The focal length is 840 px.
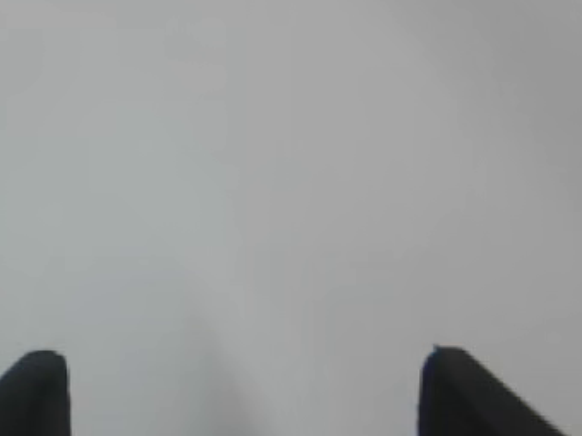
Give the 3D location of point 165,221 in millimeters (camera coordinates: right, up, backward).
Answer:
(-33, -1, -220)

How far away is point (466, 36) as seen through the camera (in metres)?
0.282

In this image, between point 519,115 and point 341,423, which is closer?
point 341,423

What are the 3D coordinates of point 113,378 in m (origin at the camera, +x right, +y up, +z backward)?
(-0.040, -0.037, -0.191)

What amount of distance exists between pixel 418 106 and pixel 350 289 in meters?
0.072

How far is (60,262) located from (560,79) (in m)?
0.167

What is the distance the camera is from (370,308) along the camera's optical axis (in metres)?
0.212

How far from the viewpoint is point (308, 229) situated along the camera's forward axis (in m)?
0.224

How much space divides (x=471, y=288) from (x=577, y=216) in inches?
1.68

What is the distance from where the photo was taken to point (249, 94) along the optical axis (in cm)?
25.2

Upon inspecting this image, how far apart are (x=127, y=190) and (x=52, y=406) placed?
121 mm

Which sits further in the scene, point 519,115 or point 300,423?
point 519,115

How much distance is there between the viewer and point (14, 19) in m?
0.260

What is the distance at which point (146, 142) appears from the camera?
0.236 m

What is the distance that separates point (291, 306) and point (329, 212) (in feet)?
0.105

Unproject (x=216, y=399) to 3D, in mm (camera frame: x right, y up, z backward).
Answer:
(-17, -41, -191)

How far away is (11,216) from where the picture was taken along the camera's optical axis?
0.703 feet

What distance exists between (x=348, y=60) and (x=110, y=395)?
0.437 ft

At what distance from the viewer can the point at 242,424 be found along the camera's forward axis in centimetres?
18.9

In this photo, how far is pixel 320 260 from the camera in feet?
0.717
